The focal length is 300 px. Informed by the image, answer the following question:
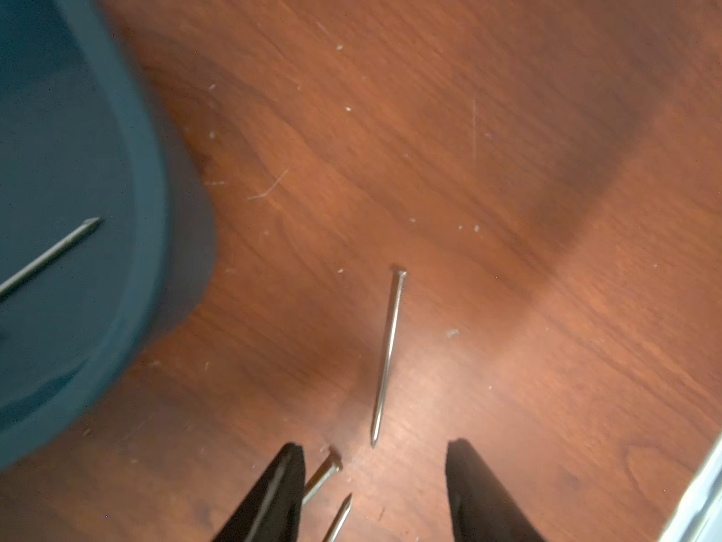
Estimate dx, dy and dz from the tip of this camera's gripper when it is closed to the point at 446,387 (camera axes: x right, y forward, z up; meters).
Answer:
(0.035, 0.047, 0.000)

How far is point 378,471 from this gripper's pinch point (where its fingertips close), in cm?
5.7

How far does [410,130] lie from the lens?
0.136 metres

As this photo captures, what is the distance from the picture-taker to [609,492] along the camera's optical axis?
15.1 cm

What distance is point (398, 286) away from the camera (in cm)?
13.7

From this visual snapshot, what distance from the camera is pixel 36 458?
0.415 ft

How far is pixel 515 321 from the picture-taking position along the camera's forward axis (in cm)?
14.3

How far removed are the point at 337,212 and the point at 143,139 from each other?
0.253 feet

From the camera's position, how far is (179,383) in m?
0.130

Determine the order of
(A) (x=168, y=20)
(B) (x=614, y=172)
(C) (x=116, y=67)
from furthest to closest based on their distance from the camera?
(B) (x=614, y=172)
(A) (x=168, y=20)
(C) (x=116, y=67)

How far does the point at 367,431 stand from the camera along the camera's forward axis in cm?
13.8

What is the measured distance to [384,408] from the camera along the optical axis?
0.453 feet

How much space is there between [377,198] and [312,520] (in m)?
0.139

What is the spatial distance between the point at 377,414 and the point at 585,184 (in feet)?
0.477

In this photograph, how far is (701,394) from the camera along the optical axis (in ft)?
0.505

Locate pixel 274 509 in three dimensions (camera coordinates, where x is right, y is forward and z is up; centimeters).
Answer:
(-1.9, 6.8, -5.0)

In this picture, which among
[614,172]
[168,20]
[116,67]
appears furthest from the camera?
[614,172]

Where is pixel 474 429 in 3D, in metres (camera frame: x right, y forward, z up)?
(0.055, 0.143, -0.072)

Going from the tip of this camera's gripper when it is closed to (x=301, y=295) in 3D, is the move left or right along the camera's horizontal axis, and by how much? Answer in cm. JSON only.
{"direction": "left", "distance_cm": 3.1}

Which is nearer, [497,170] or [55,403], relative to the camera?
[55,403]

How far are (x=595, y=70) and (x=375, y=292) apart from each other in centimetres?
14.8

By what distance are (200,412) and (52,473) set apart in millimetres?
60

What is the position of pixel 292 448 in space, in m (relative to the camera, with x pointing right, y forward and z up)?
(-0.020, 0.089, -0.049)

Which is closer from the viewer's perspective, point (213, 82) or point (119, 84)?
point (119, 84)

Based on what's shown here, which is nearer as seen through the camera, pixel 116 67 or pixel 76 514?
pixel 116 67

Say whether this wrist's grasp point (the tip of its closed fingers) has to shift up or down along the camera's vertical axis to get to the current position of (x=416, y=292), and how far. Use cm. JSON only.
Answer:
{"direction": "up", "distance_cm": 4.3}

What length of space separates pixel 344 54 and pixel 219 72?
0.052 meters
